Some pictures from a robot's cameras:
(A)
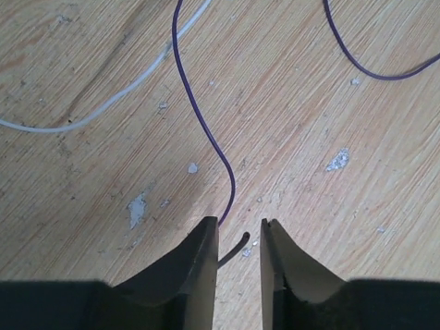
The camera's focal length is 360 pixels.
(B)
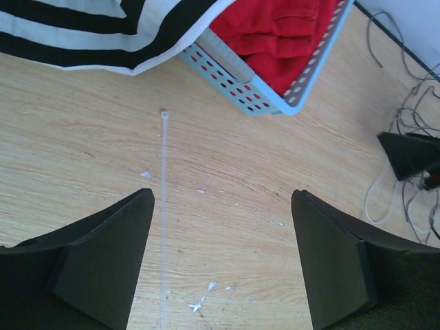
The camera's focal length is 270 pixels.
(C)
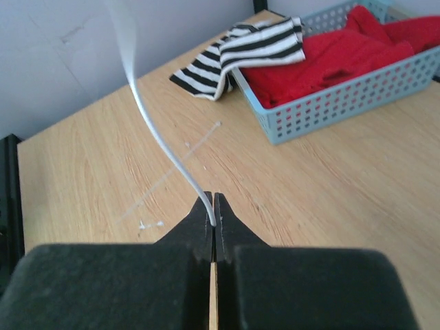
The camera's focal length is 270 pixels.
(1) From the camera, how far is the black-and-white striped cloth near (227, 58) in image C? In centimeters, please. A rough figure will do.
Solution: 46 centimetres
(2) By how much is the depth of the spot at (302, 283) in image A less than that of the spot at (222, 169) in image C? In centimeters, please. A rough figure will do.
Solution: 35 centimetres
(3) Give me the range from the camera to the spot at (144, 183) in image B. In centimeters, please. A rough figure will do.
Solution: 29 centimetres
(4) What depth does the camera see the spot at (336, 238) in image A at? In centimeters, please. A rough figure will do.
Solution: 21 centimetres
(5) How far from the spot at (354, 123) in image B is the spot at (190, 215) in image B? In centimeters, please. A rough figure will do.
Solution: 33 centimetres
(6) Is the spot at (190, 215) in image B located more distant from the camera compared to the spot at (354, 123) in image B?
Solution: no
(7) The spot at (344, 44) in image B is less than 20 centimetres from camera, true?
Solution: no
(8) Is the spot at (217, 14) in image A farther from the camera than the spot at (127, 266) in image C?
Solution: yes
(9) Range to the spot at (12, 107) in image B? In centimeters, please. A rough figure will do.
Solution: 23 centimetres
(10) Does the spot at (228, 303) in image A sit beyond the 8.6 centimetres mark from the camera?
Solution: yes
